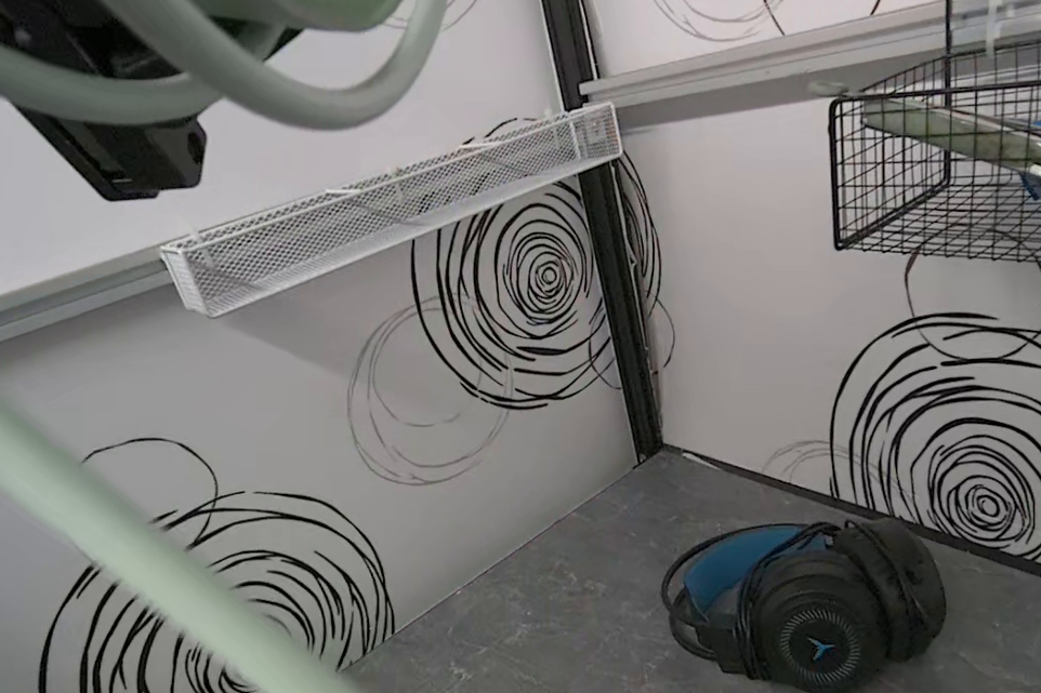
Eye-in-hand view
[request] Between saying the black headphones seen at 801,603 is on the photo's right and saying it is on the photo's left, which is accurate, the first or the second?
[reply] the first
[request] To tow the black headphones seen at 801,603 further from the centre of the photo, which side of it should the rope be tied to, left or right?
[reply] right
